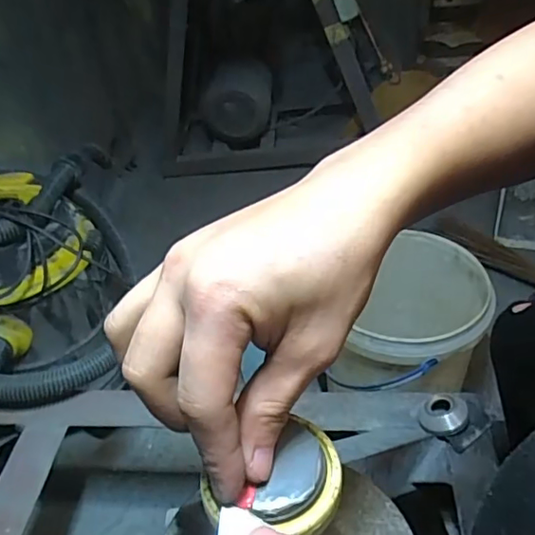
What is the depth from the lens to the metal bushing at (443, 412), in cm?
70.7
